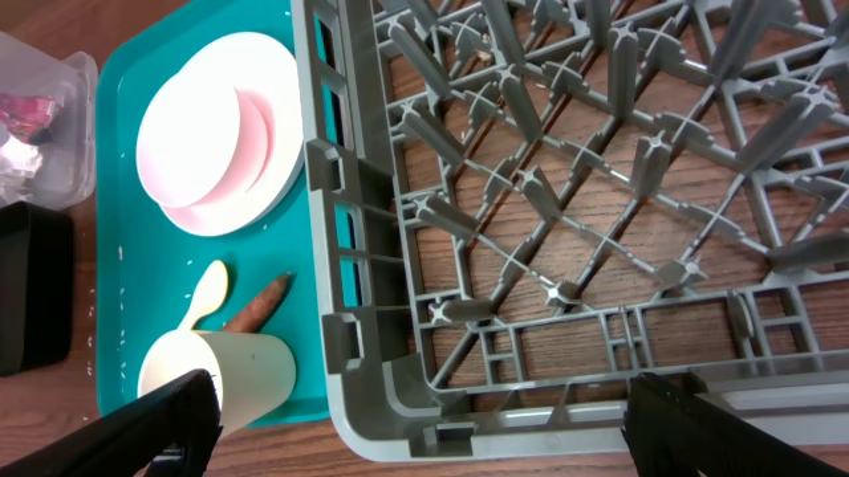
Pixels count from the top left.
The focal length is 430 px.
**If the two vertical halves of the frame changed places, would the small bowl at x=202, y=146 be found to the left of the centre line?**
no

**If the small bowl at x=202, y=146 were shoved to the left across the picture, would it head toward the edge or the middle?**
the edge

